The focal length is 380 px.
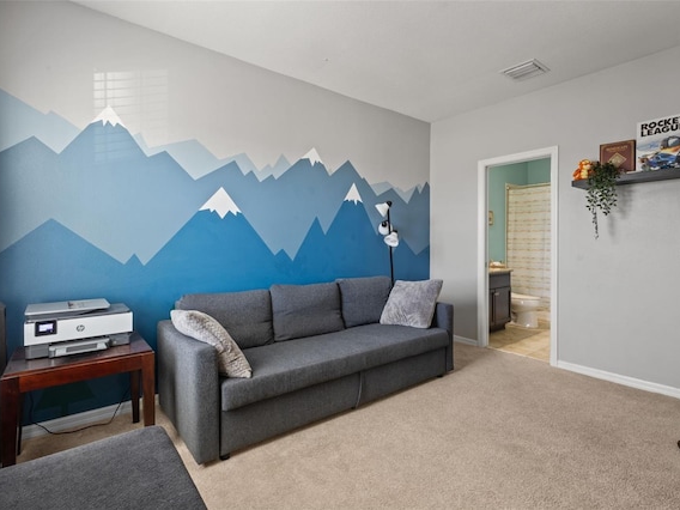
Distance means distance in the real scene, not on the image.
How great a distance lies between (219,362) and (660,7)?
3.49 metres

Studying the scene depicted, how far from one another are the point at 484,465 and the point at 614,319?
82.4 inches

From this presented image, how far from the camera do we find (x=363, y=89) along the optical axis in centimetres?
365

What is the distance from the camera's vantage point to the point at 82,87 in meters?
2.40

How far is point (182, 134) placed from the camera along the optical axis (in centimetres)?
278

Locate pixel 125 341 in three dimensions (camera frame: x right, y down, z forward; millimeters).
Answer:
(-1237, 500, 2170)

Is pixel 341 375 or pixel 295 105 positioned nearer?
pixel 341 375

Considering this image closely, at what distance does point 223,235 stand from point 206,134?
2.56 ft

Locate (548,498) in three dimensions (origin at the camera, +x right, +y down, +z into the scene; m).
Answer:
(0.96, 1.12, 1.72)

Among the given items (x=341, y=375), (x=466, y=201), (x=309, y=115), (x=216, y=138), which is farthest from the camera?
(x=466, y=201)

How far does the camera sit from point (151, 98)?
8.68 ft

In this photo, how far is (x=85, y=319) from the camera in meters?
2.04

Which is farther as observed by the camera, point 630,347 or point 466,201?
point 466,201

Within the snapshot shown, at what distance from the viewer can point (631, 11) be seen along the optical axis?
2433 mm

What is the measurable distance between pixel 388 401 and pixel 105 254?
2214 mm

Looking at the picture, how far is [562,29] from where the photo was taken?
2.63 metres

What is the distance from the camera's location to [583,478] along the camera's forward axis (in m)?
1.87

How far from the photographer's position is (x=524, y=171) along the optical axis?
248 inches

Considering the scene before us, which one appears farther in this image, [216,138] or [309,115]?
[309,115]

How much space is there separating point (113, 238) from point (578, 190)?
12.5ft

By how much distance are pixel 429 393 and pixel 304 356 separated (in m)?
1.11

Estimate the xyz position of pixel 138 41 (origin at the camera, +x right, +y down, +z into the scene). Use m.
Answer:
(-1.39, -1.47, 2.60)

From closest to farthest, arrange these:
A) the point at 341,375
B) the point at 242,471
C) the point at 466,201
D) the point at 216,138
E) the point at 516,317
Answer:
the point at 242,471
the point at 341,375
the point at 216,138
the point at 466,201
the point at 516,317
